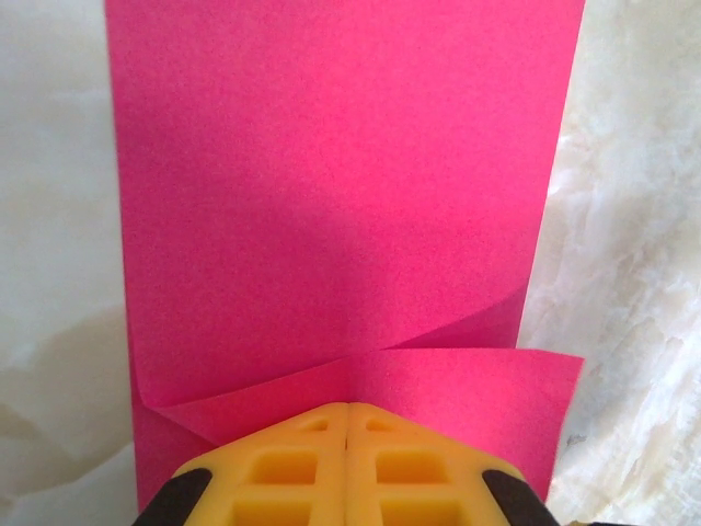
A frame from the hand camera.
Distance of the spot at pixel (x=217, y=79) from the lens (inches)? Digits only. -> 2.4
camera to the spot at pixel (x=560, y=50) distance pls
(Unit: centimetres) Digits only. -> 9.7
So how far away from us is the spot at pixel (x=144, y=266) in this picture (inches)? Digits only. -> 2.5
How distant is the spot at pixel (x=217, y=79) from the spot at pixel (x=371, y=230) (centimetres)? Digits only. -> 3.8
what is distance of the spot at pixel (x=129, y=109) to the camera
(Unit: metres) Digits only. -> 0.057
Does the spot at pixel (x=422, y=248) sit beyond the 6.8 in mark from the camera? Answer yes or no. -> No
